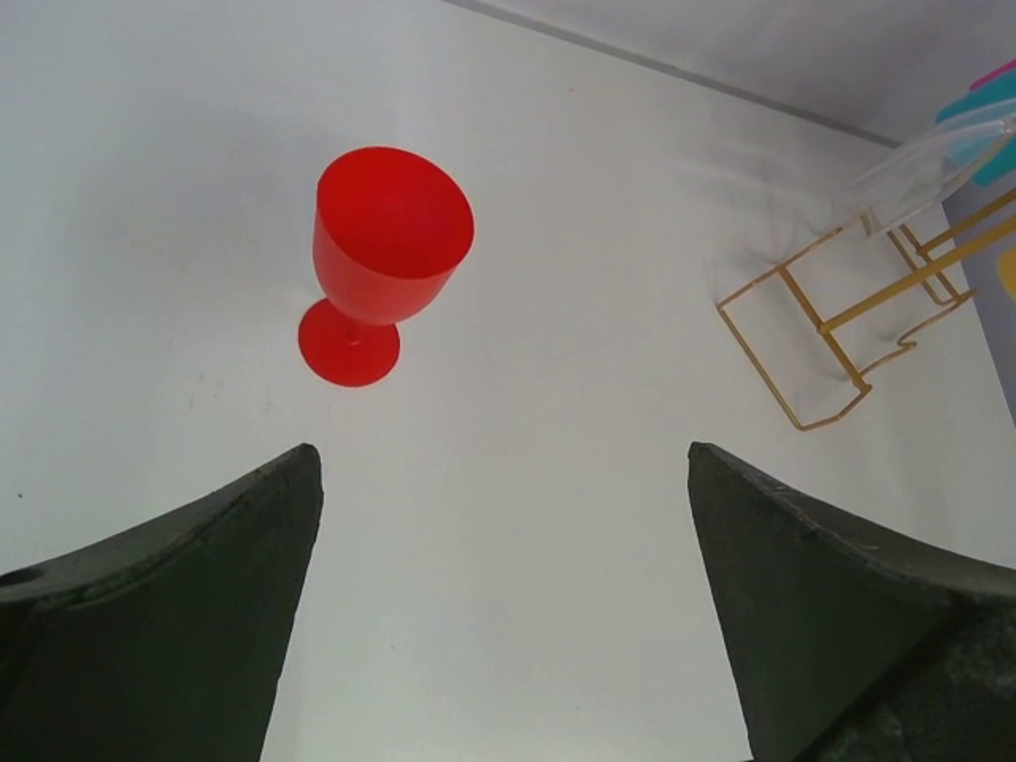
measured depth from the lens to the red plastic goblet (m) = 0.358
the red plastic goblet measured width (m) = 0.072
